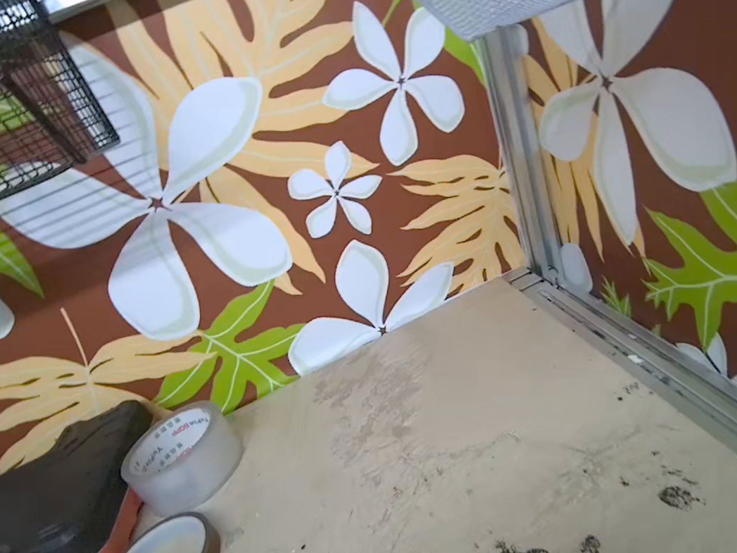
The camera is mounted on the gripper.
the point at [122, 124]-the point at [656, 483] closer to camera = the point at [656, 483]
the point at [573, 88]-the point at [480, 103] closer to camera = the point at [573, 88]
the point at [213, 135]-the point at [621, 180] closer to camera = the point at [621, 180]
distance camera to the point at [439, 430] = 38.8 cm
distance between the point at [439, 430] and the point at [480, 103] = 34.5 cm
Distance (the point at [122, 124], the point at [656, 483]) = 52.0 cm
